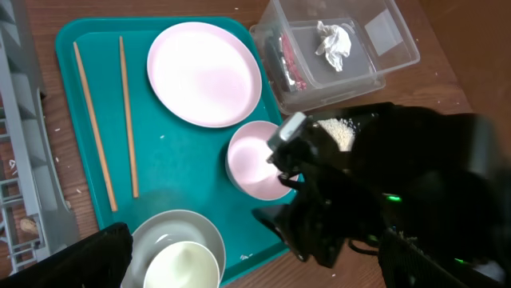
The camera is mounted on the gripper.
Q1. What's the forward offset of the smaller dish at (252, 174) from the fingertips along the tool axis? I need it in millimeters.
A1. 278 mm in the pointing direction.

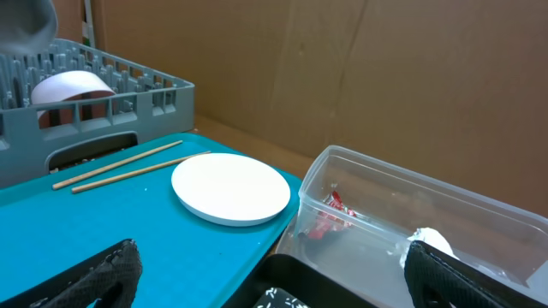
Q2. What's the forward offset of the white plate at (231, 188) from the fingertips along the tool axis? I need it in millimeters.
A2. 313 mm in the pointing direction.

